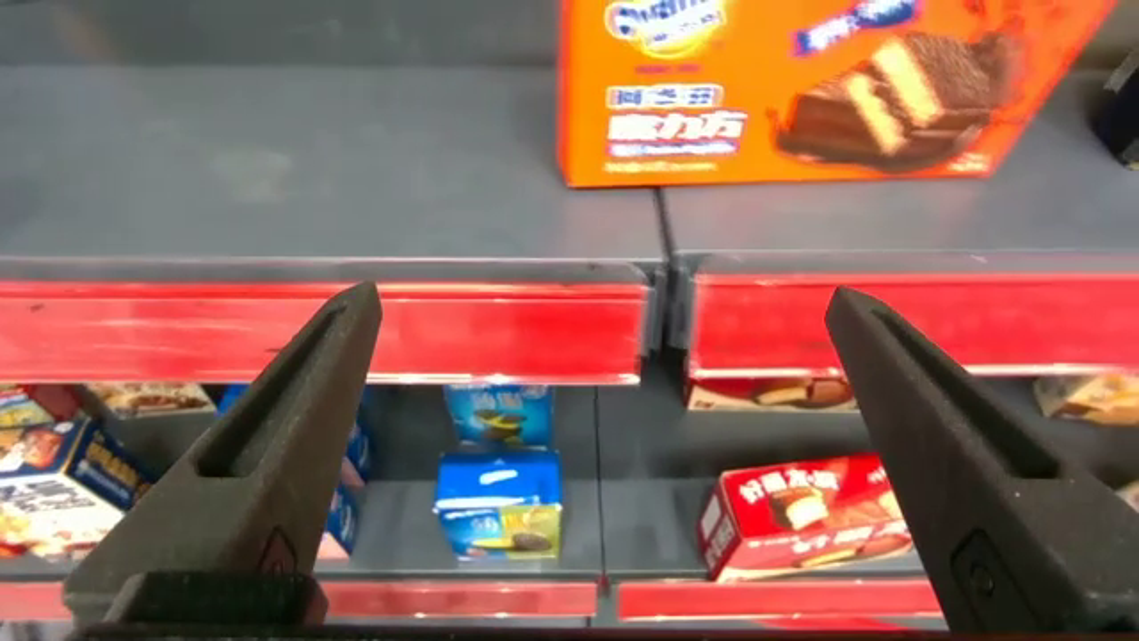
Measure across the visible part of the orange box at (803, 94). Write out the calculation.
Physical size ≈ 17.8 cm
Edges: (559, 94), (1050, 94)
Apparent size = 1050 - 559 = 491 px
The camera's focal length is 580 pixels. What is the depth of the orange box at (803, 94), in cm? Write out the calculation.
Depth = focal length * physical size / apparent size = 580 * 17.8 / 491 = 21.0 cm
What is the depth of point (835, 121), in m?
0.22
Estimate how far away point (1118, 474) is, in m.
0.57
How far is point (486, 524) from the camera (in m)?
0.48
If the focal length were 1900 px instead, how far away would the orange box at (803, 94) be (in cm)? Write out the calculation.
Depth = focal length * physical size / apparent size = 1900 * 17.8 / 491 = 68.9 cm
